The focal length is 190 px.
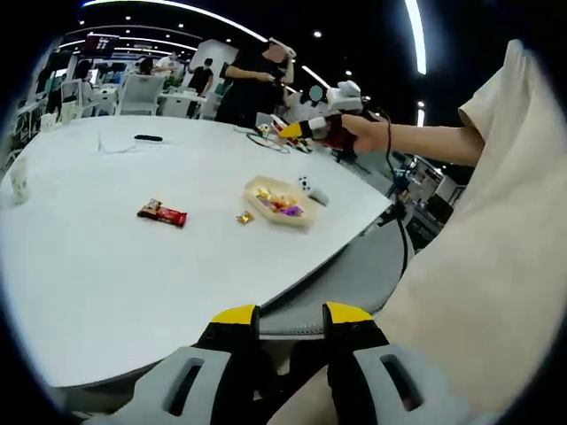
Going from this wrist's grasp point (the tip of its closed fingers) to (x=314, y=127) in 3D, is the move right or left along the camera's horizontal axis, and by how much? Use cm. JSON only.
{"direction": "right", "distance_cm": 5.4}

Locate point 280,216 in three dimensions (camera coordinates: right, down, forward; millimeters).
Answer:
(-17, -2, 428)

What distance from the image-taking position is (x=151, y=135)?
555mm

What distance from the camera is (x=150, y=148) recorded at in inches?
18.61

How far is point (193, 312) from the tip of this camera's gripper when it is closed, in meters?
0.15

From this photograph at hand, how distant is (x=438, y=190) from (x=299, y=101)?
5.01m

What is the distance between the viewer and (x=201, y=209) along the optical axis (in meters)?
0.36

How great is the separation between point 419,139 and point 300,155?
106.9 cm

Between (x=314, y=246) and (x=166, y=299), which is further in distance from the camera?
(x=314, y=246)

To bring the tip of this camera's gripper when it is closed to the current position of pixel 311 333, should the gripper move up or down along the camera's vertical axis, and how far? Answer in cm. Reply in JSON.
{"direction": "down", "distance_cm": 4.7}

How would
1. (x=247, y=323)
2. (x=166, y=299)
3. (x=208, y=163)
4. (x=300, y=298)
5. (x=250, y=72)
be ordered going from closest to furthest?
(x=247, y=323), (x=166, y=299), (x=300, y=298), (x=208, y=163), (x=250, y=72)

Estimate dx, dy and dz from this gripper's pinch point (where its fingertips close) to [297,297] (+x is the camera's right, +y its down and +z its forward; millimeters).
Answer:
(20, 95, 198)

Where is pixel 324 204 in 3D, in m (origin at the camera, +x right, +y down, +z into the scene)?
(0.135, -0.046, 0.682)

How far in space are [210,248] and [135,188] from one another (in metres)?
0.24

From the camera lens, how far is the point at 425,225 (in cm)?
229.3

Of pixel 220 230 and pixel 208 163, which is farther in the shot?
pixel 208 163

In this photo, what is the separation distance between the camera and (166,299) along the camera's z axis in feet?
0.61

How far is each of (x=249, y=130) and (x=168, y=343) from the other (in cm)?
146.5

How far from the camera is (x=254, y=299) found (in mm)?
255

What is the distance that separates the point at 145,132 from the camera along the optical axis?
56.1cm

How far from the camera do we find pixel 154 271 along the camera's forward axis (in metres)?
0.21

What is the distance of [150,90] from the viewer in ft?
3.90

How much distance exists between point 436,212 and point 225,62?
16.318 feet

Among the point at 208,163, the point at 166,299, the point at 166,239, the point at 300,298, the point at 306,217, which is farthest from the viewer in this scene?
the point at 208,163

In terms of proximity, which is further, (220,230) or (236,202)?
(236,202)

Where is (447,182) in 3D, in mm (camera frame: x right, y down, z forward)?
(5002, -1084, 4212)

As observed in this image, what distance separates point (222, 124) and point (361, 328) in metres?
1.42
